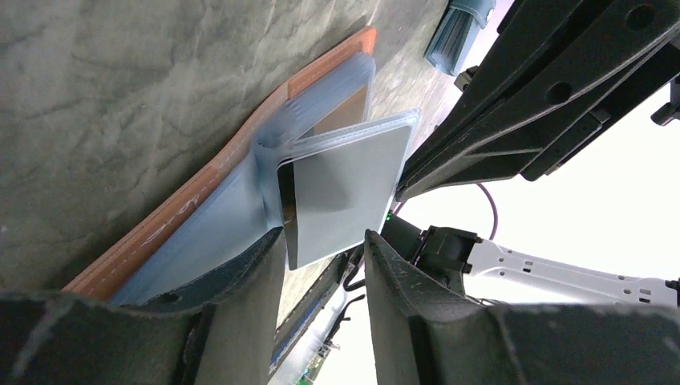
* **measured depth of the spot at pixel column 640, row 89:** 6 in
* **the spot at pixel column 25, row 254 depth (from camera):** 3 in
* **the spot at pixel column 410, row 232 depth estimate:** 19 in
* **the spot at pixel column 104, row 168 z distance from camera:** 3 in
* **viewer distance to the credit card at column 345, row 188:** 6 in
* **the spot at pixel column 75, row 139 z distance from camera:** 3 in
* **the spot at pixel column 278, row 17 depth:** 4 in
